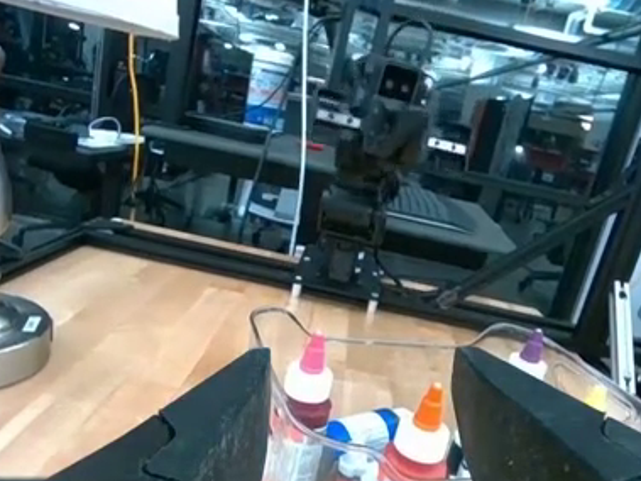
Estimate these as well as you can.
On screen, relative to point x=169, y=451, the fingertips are higher.
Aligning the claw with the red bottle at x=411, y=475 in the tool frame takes 3.8 cm right and 13.5 cm down.
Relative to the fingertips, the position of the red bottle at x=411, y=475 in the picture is lower.
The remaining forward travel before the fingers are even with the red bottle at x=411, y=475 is 13.4 cm.
